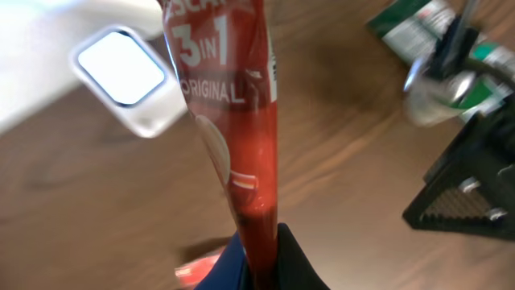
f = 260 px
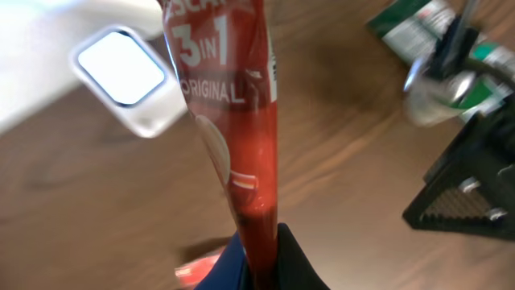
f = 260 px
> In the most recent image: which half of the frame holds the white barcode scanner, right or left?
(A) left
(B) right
A
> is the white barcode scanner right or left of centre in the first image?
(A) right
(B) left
B
